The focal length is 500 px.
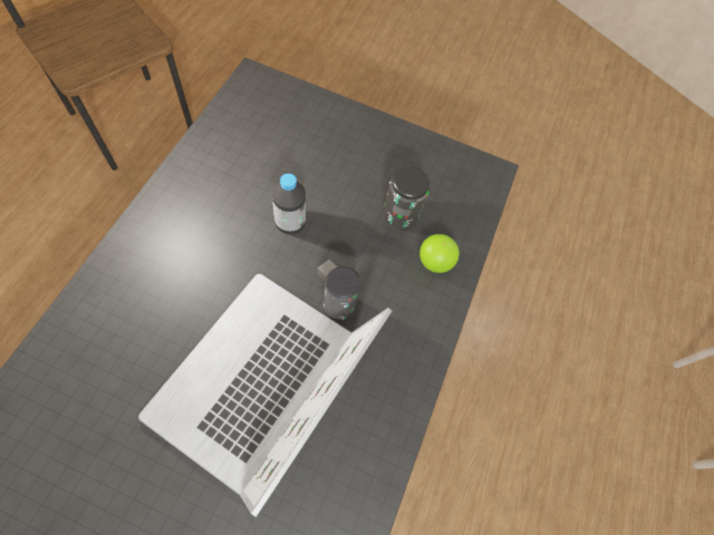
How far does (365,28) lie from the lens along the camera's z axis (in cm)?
270.1

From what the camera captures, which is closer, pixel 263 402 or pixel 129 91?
pixel 263 402

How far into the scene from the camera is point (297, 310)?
1009 mm

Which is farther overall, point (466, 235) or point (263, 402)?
point (466, 235)

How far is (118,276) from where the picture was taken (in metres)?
1.017

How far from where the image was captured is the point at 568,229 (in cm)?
225.1

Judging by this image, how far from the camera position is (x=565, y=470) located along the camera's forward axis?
1.790 metres

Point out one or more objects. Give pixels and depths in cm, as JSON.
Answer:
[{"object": "laptop", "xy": [257, 388], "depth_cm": 93.3}, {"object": "bottle", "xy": [289, 205], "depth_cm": 99.8}, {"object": "can", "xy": [341, 292], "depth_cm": 91.6}]

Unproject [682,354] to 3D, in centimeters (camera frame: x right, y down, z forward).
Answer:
(132.7, 35.7, 203.2)

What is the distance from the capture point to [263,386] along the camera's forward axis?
93.7cm

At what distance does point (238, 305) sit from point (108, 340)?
0.251 meters

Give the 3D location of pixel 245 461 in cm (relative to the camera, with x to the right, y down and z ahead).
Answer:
(-19.5, 34.3, 87.6)

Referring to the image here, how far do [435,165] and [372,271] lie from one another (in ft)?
1.100

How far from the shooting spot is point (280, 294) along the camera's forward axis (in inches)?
40.17

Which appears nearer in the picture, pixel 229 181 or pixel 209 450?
pixel 209 450

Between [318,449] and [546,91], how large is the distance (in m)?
2.374

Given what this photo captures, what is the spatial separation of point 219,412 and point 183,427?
0.065 m

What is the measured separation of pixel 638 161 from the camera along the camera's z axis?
97.20 inches
